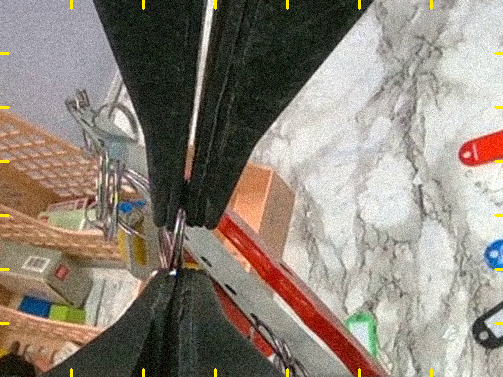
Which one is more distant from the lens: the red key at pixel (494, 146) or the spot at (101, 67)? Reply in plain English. Farther: the spot at (101, 67)
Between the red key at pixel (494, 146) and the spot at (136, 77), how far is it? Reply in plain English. About 38.1 cm, straight-line.
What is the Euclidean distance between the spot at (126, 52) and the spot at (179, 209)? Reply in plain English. Best guess: 4.3 cm.
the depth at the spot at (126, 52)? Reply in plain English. That's 10.0 cm.
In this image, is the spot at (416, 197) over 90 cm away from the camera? No.
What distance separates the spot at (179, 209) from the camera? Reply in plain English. The depth is 13.1 cm.
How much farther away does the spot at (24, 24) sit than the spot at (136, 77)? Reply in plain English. That's about 55.4 cm.
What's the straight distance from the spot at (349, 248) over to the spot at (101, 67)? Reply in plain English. Best guess: 46.2 cm.
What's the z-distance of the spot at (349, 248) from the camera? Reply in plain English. Close to 45.3 cm.
